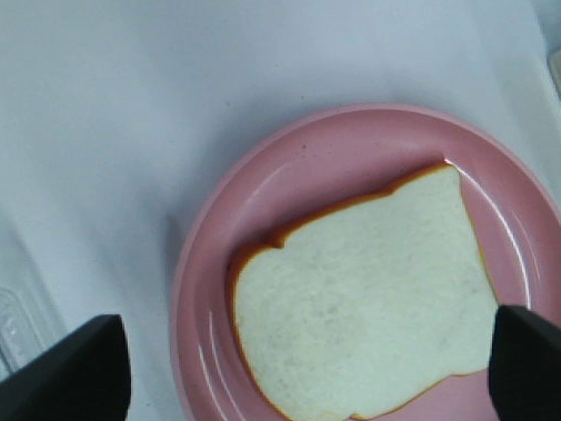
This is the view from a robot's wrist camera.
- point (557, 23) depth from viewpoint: 0.316 m
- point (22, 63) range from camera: 0.263 m
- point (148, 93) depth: 0.274 m
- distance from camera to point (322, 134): 0.270 m
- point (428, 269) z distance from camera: 0.269 m
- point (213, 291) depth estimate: 0.268 m
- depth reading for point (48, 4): 0.265 m
